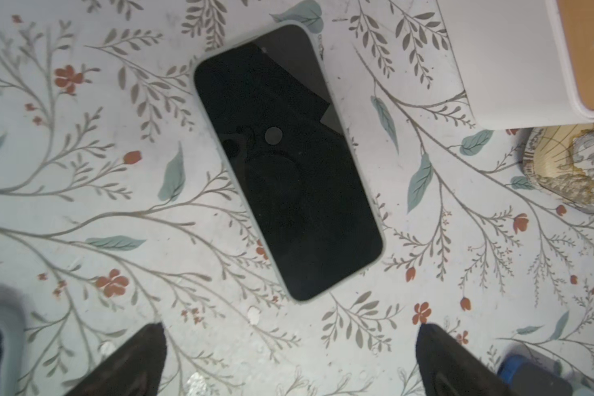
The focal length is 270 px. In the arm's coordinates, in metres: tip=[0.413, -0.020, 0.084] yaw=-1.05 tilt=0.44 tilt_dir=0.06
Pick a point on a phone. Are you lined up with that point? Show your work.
Phone: at (261, 86)
Spot straight below the gripper: (272, 265)
Gap right in the image ≈ -0.005 m
Gap up in the image ≈ 0.097 m
Image right, in the arm's axes = (cos(yaw), sin(yaw)) = (cos(-1.05), sin(-1.05)) = (0.498, -0.867)
Image up, in the arm's axes = (-sin(yaw), cos(yaw)) = (0.867, 0.498)
Move = gap right × image right + gap up × image up = -0.005 × (0.498, -0.867) + 0.097 × (0.867, 0.498) = (0.082, 0.053) m
Target = tip + move = (0.413, -0.020) + (0.082, 0.053) = (0.495, 0.033) m
Distance to move = √(0.082² + 0.053²) = 0.098 m
Lined up (within 0.02 m)? 0.098 ≥ 0.02, so no
